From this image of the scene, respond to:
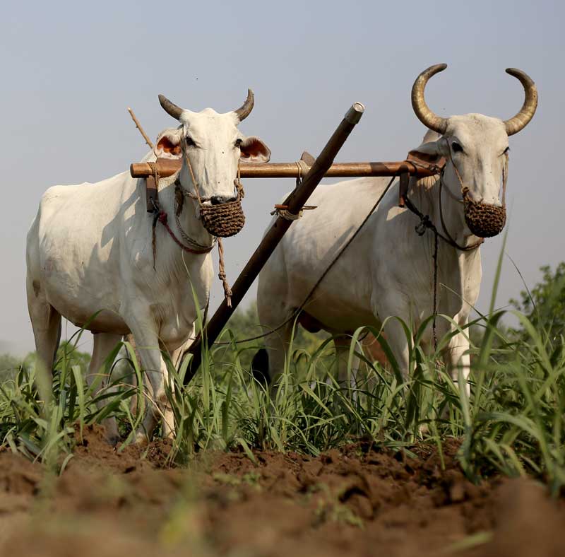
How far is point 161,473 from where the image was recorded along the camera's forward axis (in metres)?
5.90

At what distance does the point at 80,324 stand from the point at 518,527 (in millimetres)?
9583

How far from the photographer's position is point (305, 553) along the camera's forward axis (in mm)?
3492

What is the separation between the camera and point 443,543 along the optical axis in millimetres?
4254

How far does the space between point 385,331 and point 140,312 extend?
2.09 m

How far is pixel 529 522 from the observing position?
3.63 m

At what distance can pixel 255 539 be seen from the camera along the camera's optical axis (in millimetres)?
3766

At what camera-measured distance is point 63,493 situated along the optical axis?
507cm

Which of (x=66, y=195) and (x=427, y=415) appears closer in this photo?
(x=427, y=415)

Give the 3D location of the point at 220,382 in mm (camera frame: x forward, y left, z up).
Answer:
(11305, 374, -631)

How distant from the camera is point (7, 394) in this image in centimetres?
912

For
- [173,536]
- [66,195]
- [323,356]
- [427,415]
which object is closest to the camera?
[173,536]

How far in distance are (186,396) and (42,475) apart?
208 centimetres

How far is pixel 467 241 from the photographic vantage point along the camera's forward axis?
12.0 meters

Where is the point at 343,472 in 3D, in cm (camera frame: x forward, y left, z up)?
(631, -21, -66)

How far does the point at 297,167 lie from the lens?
39.1 ft

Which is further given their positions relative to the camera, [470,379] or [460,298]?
[460,298]

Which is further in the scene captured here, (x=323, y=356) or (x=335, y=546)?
(x=323, y=356)

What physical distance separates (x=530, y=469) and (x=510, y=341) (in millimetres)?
1463

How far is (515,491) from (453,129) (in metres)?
7.70

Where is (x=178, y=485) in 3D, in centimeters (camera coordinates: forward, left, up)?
(536, 30, -59)

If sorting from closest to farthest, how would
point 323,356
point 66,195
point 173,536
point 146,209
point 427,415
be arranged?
point 173,536 < point 427,415 < point 323,356 < point 146,209 < point 66,195

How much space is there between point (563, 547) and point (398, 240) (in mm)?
9035
